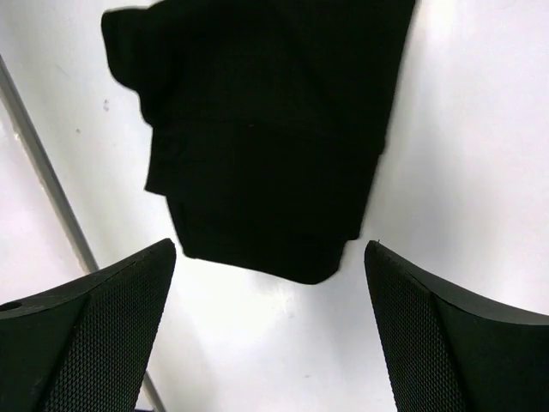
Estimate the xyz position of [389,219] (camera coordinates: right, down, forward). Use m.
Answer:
(0.079, 0.011, 0.245)

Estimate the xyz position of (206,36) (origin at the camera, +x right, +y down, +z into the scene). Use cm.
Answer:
(-4.8, -10.5, 21.0)

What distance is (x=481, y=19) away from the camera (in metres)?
0.19

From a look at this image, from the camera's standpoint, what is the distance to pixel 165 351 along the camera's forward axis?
1.213 ft

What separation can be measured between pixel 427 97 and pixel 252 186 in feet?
0.42

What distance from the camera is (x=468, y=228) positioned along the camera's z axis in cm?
23.4

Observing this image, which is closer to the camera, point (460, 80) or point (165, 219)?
point (460, 80)

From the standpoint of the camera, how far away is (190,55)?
218 millimetres

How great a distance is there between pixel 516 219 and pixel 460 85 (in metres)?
0.10

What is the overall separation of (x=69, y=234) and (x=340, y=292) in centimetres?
26.7

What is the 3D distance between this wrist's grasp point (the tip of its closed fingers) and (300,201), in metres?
0.09

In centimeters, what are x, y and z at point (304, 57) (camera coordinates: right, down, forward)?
(1.3, -8.8, 20.1)

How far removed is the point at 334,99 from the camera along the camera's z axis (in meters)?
0.20

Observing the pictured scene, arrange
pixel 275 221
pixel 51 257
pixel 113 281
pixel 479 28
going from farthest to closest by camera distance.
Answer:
pixel 51 257
pixel 275 221
pixel 479 28
pixel 113 281

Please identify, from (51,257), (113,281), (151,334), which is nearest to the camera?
(113,281)

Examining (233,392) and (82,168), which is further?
(233,392)

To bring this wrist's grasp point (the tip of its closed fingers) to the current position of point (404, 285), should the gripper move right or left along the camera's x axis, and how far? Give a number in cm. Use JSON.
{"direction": "right", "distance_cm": 4.2}

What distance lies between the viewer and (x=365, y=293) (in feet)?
0.90

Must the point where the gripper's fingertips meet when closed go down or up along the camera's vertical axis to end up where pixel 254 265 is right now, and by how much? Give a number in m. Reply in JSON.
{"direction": "down", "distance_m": 0.031}

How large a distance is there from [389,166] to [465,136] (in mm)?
50

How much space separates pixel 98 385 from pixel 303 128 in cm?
17.2

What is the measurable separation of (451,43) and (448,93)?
2.8 cm

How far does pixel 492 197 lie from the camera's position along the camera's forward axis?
0.728 feet

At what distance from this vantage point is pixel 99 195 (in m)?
0.30

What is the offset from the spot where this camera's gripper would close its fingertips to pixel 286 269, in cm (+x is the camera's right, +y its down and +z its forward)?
(1.0, 3.3, 11.5)

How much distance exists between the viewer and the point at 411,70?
20.4 cm

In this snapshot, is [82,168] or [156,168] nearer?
[156,168]
